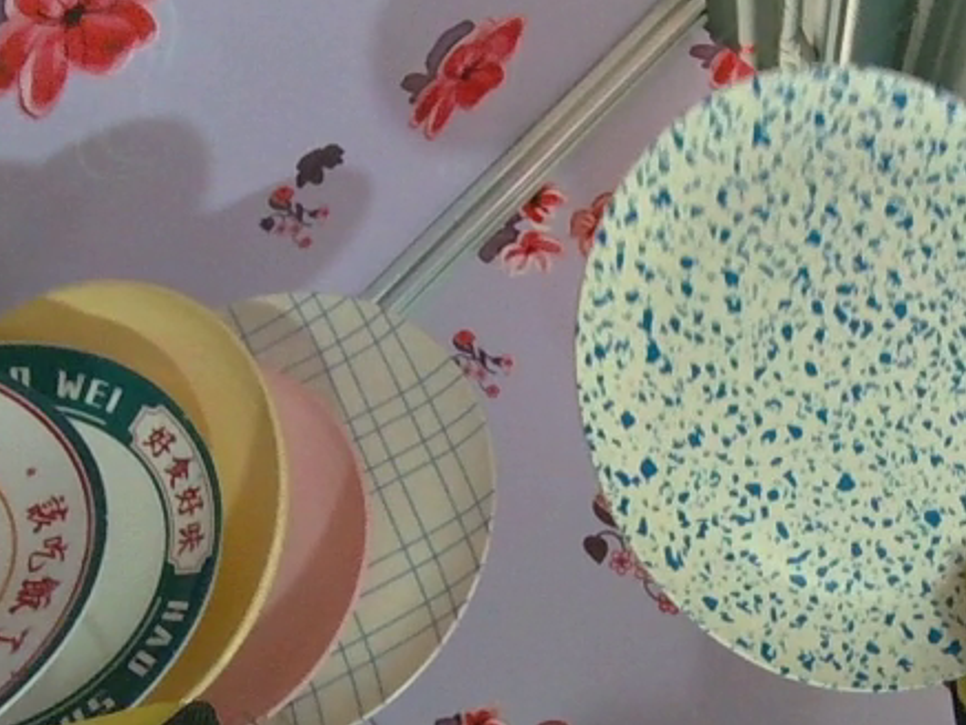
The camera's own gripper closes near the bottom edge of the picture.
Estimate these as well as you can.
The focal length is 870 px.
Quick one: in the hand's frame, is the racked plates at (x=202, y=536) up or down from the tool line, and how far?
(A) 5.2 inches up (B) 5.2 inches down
B
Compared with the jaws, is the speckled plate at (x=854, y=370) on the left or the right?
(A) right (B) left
A
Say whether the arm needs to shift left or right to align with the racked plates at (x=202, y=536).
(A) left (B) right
A
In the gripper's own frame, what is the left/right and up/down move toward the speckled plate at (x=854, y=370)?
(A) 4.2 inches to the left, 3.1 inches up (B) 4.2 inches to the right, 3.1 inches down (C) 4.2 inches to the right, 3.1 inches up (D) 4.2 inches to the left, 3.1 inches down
B
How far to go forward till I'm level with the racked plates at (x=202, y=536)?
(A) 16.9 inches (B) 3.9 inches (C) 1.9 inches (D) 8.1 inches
D
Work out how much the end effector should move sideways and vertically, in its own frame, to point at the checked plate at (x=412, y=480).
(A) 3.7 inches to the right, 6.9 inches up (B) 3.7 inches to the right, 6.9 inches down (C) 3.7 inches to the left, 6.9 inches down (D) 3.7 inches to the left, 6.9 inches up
C
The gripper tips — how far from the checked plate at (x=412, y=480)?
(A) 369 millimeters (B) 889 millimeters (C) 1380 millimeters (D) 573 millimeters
A
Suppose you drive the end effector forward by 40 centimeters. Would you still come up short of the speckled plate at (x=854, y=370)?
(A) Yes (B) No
B
